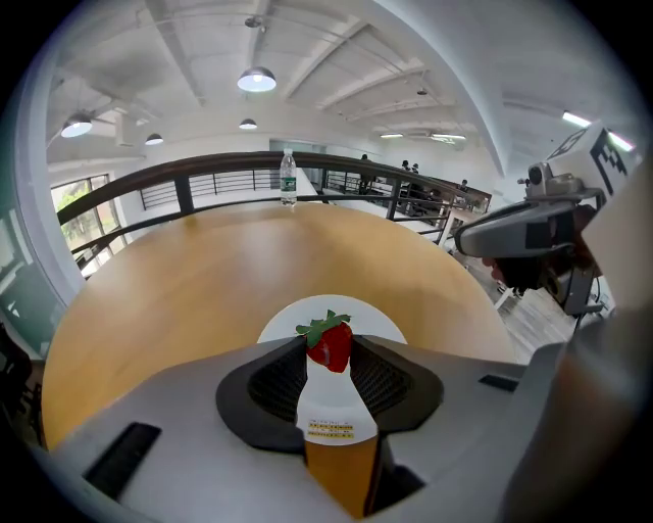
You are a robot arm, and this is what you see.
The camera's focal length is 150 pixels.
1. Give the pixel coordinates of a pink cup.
Pink cup not found.
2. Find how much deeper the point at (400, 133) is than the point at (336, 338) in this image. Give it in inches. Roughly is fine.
196
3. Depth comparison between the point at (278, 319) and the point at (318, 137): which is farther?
point at (318, 137)
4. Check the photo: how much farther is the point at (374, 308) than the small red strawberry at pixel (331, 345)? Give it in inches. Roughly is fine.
4
